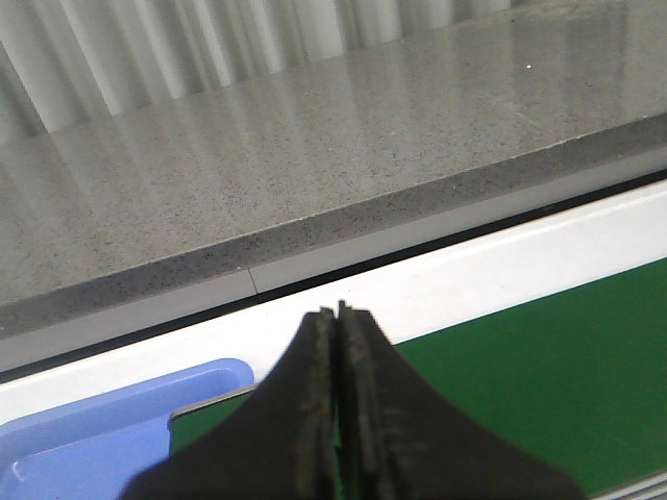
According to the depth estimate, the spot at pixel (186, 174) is 720 millimetres from the camera.
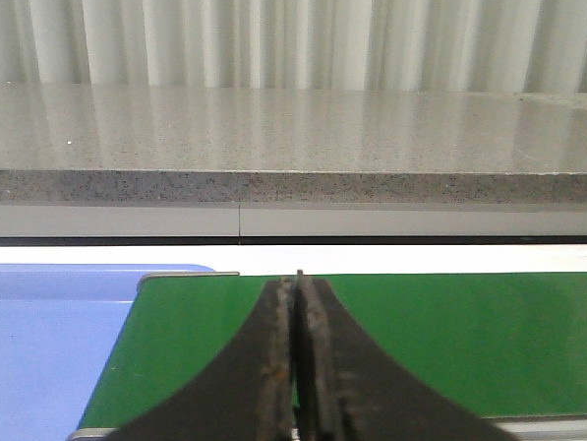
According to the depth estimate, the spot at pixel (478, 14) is 1005 millimetres from the camera.
